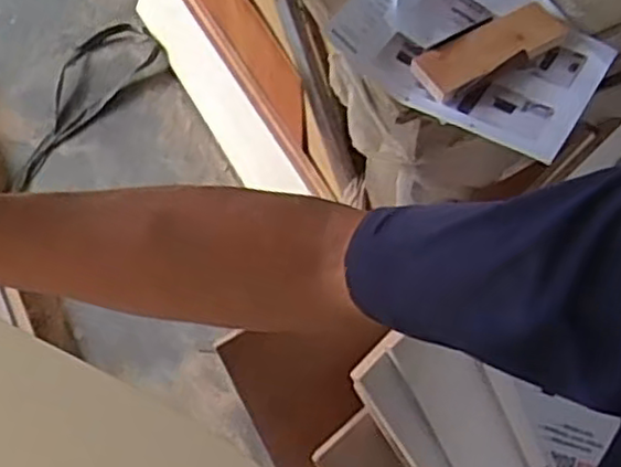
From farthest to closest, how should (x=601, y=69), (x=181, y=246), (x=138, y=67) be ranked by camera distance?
1. (x=138, y=67)
2. (x=601, y=69)
3. (x=181, y=246)

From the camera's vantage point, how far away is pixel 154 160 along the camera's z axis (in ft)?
5.727

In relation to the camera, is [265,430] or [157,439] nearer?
[157,439]

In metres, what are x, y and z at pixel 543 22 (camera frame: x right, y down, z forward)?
(0.264, -0.239, 0.850)

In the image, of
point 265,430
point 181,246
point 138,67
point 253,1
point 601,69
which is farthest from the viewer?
point 138,67

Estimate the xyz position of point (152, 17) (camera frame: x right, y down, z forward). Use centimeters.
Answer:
(-37.5, -51.4, 181.6)

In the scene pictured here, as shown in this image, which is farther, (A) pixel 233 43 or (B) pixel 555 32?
(A) pixel 233 43

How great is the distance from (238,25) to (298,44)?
1.418 ft

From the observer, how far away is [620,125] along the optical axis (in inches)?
42.38

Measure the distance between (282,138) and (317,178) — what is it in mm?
114

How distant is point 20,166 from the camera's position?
1712 millimetres

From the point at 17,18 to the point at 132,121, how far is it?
456 millimetres

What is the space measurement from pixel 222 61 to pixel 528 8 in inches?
36.46

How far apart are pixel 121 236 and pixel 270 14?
3.388 feet

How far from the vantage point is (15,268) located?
1.417ft

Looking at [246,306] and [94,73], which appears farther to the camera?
[94,73]

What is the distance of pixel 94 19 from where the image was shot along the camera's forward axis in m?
1.937

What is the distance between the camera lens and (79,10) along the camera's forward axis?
6.400 feet

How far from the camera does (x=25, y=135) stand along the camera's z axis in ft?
5.907

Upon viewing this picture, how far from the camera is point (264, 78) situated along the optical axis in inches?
59.39

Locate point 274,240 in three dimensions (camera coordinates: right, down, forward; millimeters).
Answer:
(-20, 4, 420)

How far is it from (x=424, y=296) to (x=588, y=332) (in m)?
0.078

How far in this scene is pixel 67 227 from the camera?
1.421 feet
